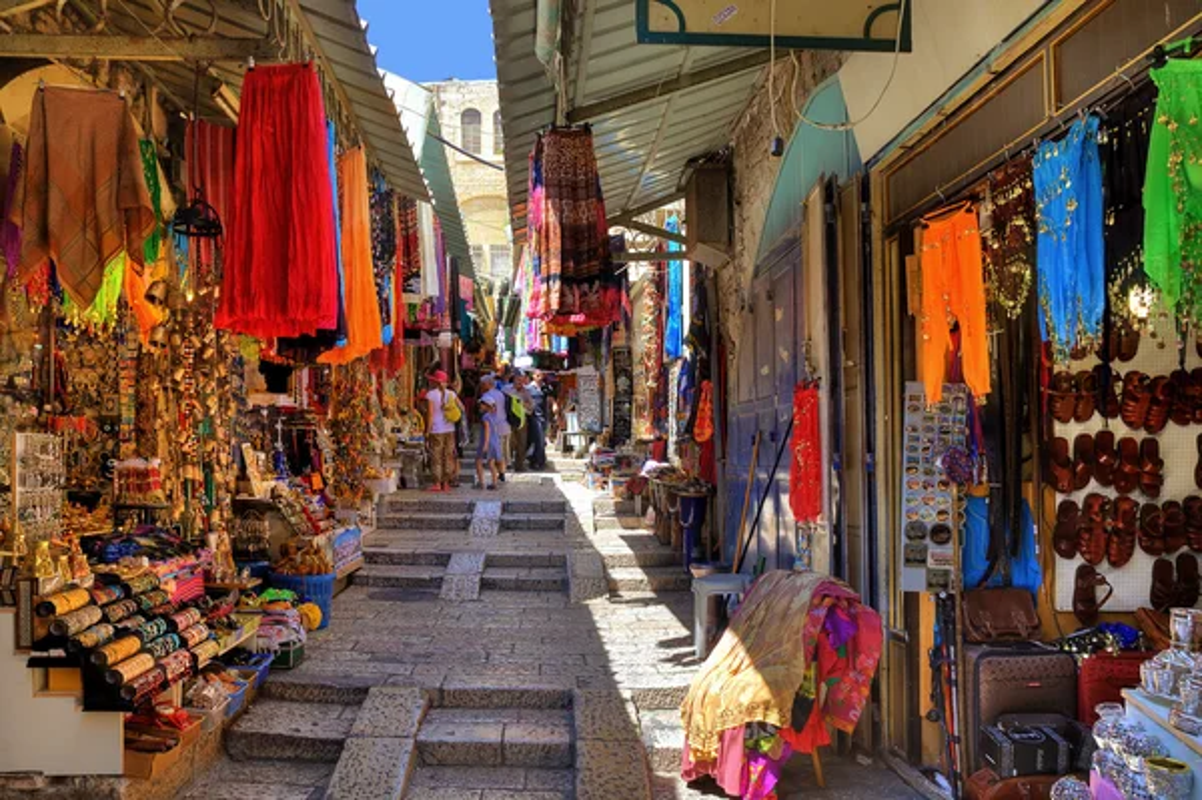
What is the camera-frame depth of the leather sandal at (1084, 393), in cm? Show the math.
Edge pixels: (1086, 370), (1085, 422)
Physical size across the line of sight ≈ 25.3 cm
Size in pixels = √((1086 - 1085)² + (422 - 370)²) = 52 px
Focal length ≈ 930 px
Distance = focal length × physical size / size in pixels = 930 × 25.3 / 52 = 452.5 cm
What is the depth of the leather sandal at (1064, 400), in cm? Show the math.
Edge pixels: (1062, 371), (1062, 423)
Physical size across the line of sight ≈ 25.8 cm
Size in pixels = 423 - 371 = 52 px
Distance = focal length × physical size / size in pixels = 930 × 25.8 / 52 = 461.4 cm
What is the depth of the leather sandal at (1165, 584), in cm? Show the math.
Edge pixels: (1163, 557), (1163, 611)
Physical size across the line of sight ≈ 26.5 cm
Size in pixels = 611 - 557 = 54 px
Distance = focal length × physical size / size in pixels = 930 × 26.5 / 54 = 456.4 cm
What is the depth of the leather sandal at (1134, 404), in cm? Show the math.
Edge pixels: (1139, 371), (1132, 429)
Physical size across the line of sight ≈ 28.9 cm
Size in pixels = √((1139 - 1132)² + (429 - 371)²) = 58 px
Distance = focal length × physical size / size in pixels = 930 × 28.9 / 58 = 463.4 cm
